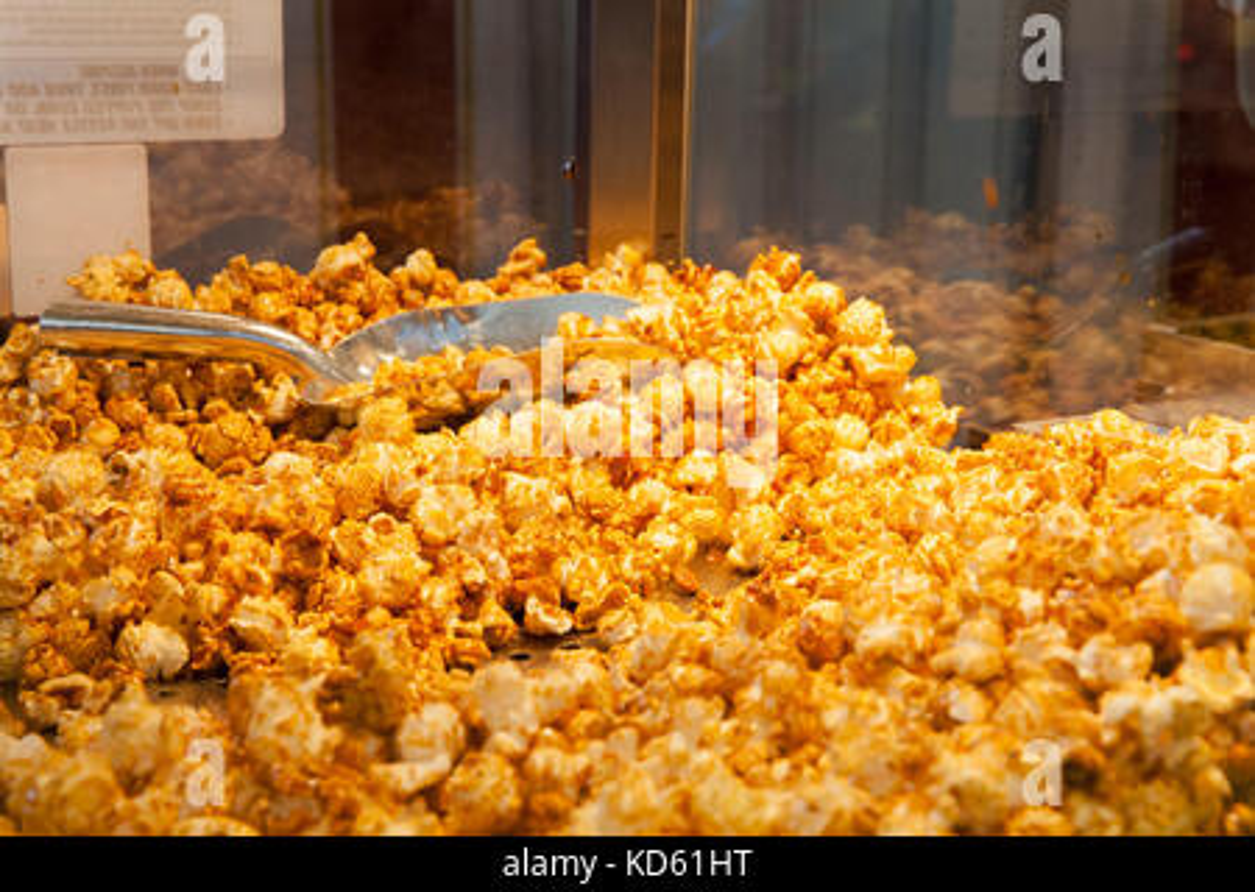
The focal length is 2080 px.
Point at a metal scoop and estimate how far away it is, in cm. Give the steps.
Position in the image: (302, 355)
Endpoints: (40, 338), (637, 305)
Apparent span = √((637 − 40)² + (338 − 305)²) = 598 px
Physical span ≈ 25.0 cm
Depth = focal length × physical span ÷ apparent span = 2080 × 25.0 ÷ 598 = 87.0 cm
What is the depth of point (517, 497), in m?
0.766
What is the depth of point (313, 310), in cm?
94.7
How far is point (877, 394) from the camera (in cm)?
87.7
